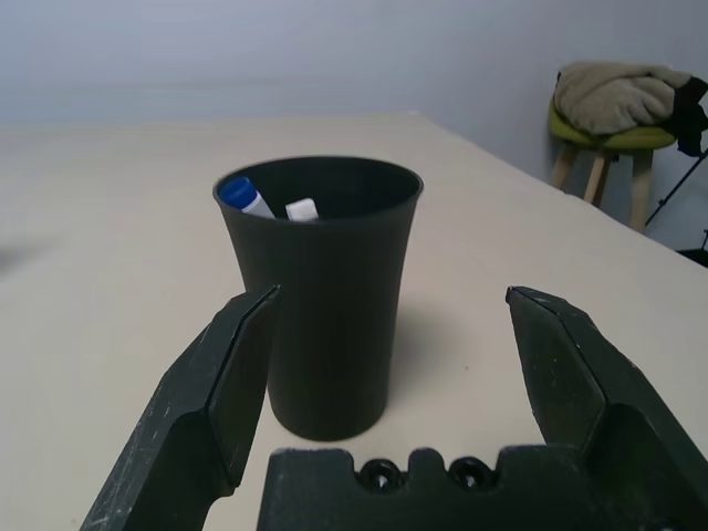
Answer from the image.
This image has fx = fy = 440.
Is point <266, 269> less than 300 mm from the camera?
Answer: Yes
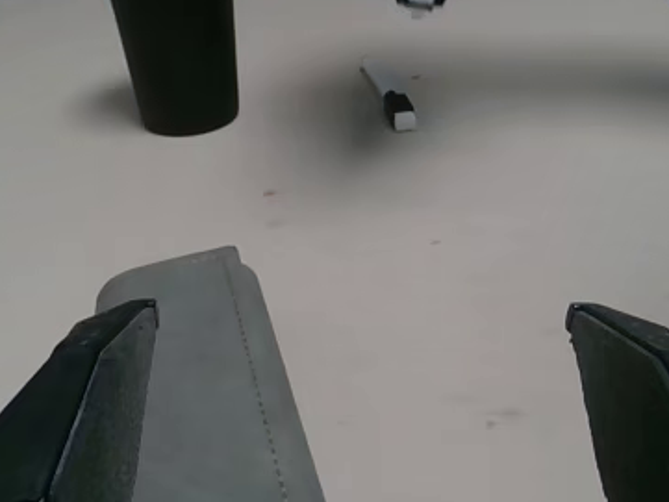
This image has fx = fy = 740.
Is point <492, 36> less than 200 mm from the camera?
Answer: No
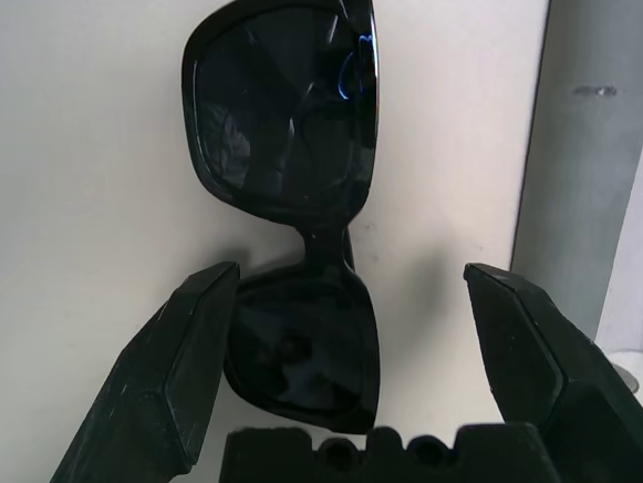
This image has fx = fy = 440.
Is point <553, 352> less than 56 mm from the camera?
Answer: No
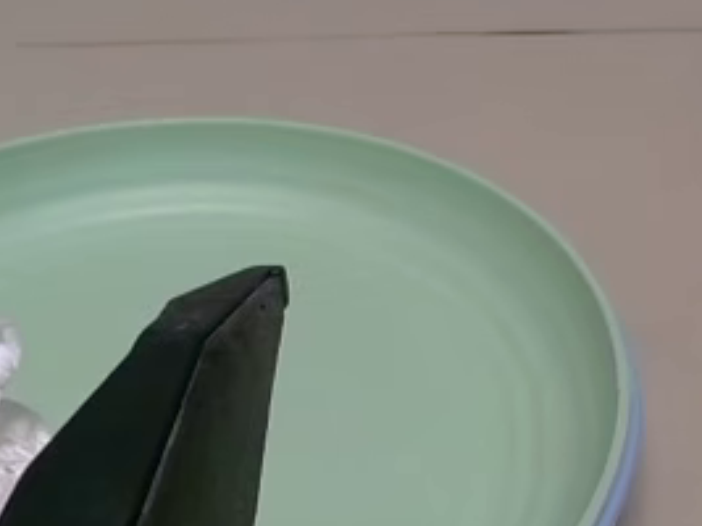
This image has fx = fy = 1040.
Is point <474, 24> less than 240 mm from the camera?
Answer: No
